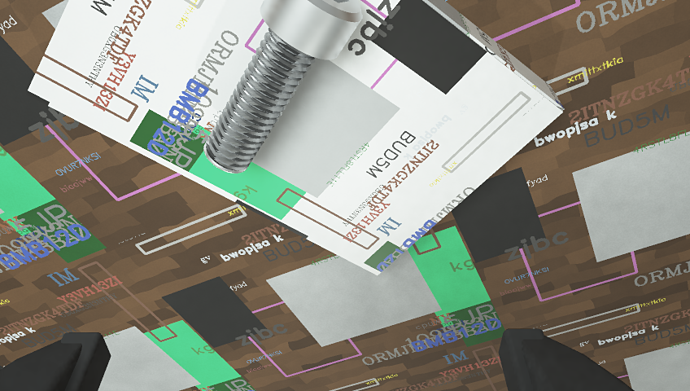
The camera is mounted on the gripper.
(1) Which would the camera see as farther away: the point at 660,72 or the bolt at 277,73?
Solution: the point at 660,72
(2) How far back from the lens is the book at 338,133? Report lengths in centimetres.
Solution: 24.4 centimetres
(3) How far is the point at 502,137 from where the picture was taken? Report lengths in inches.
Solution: 9.7 inches
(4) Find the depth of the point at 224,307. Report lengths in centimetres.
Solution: 34.7 centimetres
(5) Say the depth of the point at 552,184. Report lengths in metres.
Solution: 0.291 metres
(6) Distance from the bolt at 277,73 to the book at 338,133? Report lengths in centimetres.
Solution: 5.3 centimetres
